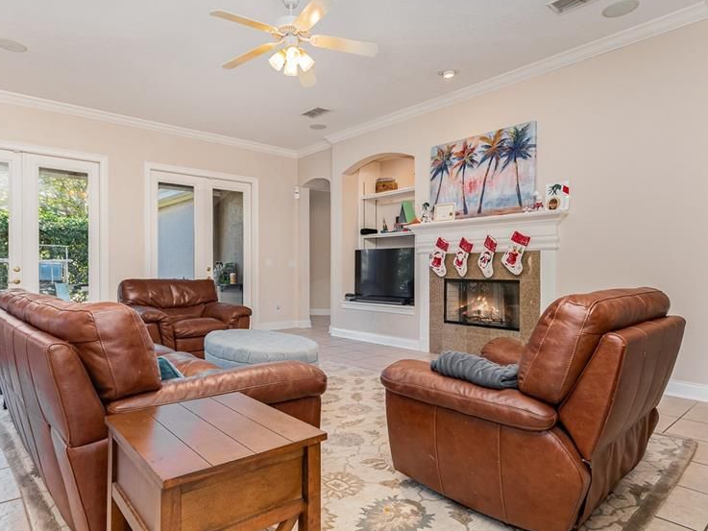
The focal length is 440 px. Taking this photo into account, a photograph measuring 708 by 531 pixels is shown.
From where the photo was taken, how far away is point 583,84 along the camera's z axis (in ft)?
13.4

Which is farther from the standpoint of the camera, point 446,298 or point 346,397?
point 446,298

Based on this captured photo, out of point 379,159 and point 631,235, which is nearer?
point 631,235

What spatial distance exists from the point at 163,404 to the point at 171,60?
363 cm

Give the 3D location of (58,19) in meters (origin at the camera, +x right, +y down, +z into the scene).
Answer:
(-2.32, -1.93, 3.24)

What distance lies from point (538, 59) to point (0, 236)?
5.99 metres

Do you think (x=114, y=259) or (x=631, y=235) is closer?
(x=631, y=235)

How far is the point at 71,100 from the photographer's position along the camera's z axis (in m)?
4.88

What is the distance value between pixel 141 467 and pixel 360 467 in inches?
59.6

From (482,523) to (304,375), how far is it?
955 millimetres

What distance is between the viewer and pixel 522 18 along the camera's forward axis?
11.4 feet

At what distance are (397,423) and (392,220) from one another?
472 cm

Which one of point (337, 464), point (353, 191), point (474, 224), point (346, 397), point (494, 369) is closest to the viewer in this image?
point (494, 369)

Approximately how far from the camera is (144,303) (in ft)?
16.3

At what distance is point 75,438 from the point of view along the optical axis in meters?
1.36

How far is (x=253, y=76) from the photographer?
435 cm

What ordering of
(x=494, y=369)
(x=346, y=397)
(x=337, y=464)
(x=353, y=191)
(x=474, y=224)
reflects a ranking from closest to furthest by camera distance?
(x=494, y=369) < (x=337, y=464) < (x=346, y=397) < (x=474, y=224) < (x=353, y=191)

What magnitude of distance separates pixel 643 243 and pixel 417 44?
256 cm

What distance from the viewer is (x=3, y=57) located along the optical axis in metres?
3.81

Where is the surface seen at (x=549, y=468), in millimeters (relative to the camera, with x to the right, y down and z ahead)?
(681, 707, 1585)

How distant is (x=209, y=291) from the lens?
5.55m

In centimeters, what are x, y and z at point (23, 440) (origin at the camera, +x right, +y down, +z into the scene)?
(-187, 99, 239)

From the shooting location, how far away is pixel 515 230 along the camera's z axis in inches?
178
